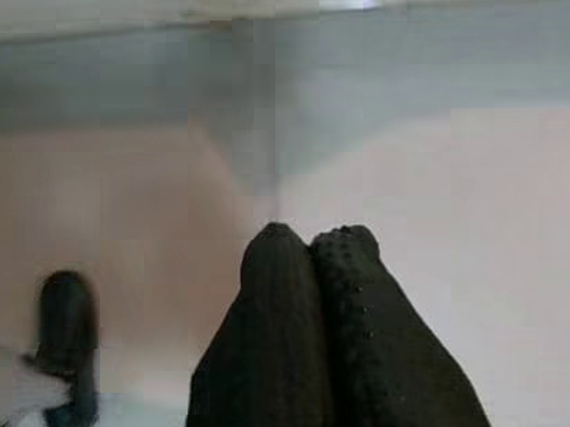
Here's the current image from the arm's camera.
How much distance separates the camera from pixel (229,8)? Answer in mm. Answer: 636 millimetres
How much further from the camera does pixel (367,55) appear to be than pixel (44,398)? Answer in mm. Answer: 115 millimetres
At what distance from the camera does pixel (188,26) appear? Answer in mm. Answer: 661 millimetres
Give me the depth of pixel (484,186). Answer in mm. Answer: 615 millimetres
